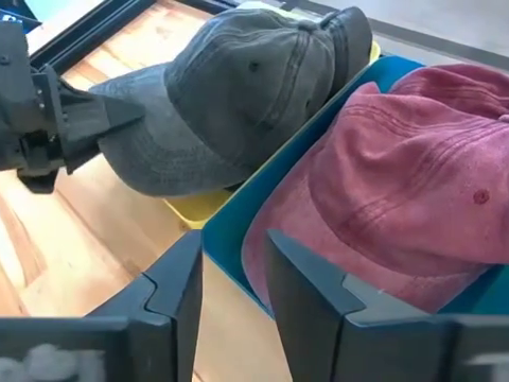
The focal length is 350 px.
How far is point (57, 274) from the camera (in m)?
0.367
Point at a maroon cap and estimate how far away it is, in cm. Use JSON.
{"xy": [410, 197], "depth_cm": 21.7}
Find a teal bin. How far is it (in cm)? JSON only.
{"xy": [483, 301], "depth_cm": 24.1}
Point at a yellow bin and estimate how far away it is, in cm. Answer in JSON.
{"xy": [195, 207], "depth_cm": 36.6}
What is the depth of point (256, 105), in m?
0.284
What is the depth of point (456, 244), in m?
0.206
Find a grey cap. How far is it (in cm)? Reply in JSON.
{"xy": [264, 64], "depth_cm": 27.2}
